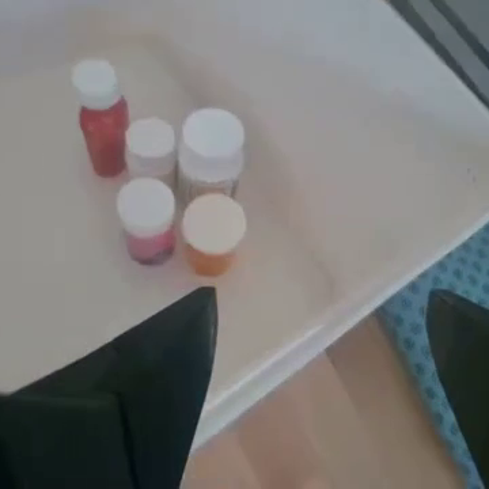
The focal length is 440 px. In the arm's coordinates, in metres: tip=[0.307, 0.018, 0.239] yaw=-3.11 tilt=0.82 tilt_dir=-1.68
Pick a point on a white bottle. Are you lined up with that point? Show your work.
White bottle: at (211, 141)
Where the gripper would land if lowered straight down: (289, 363)
Error right in the image ≈ -0.041 m
Error up in the image ≈ 0.168 m
Image right, in the arm's axes = (cos(yaw), sin(yaw)) = (cos(-3.11), sin(-3.11)) = (-1.000, -0.032)
Image up, in the arm's axes = (-sin(yaw), cos(yaw)) = (0.032, -1.000)
Move = error right · image right + error up · image up = -0.041 · (-1.000, -0.032) + 0.168 · (0.032, -1.000) = (0.046, -0.167) m
Target = tip + move = (0.307, 0.018) + (0.046, -0.167) = (0.353, -0.149) m
Length of the move = √(0.046² + (-0.167)²) = 0.173 m
Lined up (within 0.02 m)? 0.173 ≥ 0.02, so no
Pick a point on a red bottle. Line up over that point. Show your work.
Red bottle: at (94, 76)
Where the gripper would land if lowered straight down: (289, 363)
Error right in the image ≈ -0.122 m
Error up in the image ≈ 0.199 m
Image right, in the arm's axes = (cos(yaw), sin(yaw)) = (cos(-3.11), sin(-3.11)) = (-1.000, -0.032)
Image up, in the arm's axes = (-sin(yaw), cos(yaw)) = (0.032, -1.000)
Move = error right · image right + error up · image up = -0.122 · (-1.000, -0.032) + 0.199 · (0.032, -1.000) = (0.128, -0.195) m
Target = tip + move = (0.307, 0.018) + (0.128, -0.195) = (0.435, -0.177) m
Length of the move = √(0.128² + (-0.195)²) = 0.233 m
Lined up to begin with (within 0.02 m)? 0.233 ≥ 0.02, so no
